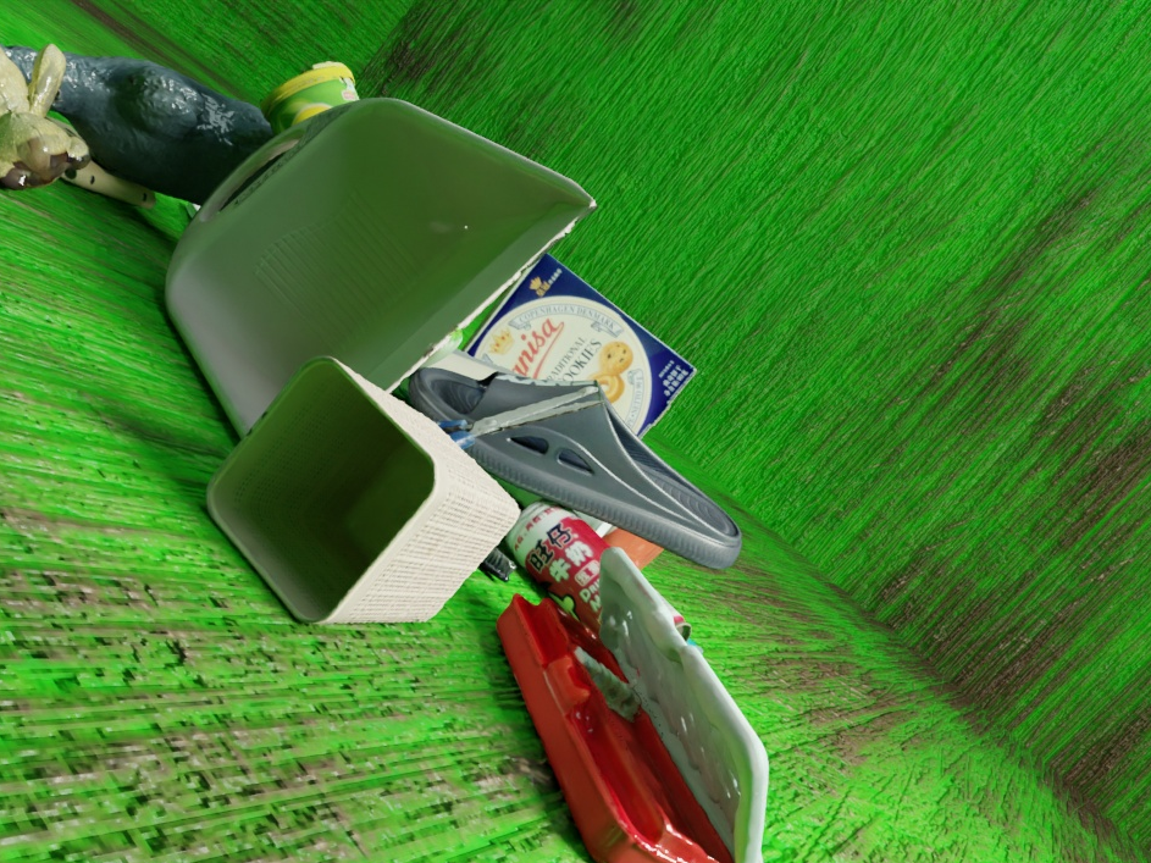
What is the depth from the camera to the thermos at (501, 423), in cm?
95.4
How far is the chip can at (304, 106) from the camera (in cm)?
80.6
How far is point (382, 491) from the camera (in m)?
0.475
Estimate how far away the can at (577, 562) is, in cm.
75.5
